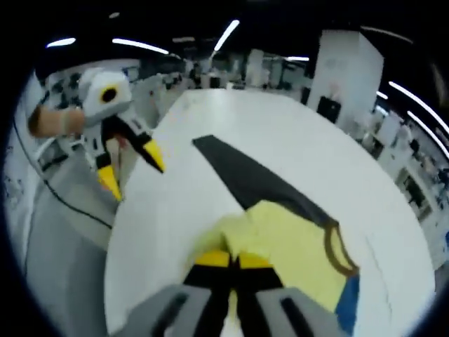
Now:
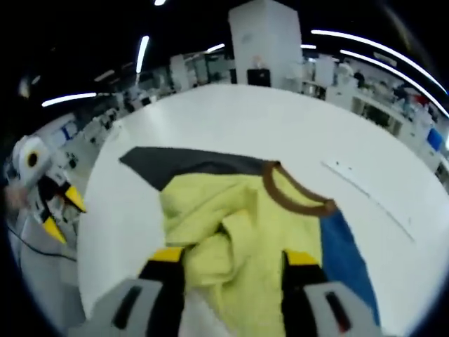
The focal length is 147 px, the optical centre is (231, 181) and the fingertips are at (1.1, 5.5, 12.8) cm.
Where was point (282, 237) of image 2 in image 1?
[321, 282]
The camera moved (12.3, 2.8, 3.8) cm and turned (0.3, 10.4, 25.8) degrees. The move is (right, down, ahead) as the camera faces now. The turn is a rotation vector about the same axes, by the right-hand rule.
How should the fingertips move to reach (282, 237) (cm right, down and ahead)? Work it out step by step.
Match in image 1: (321, 282)
Lens distortion: too large to triangulate
Depth ≈ 17.1 cm
Right of the camera ≈ 6.5 cm
Down from the camera ≈ 7.1 cm
From the fingertips = (right, down, depth) - fingertips = (6.5, 7.1, 17.1) - (1.1, 5.5, 12.8) = (5.4, 1.6, 4.3) cm
Would the fingertips close on that exact spot? no
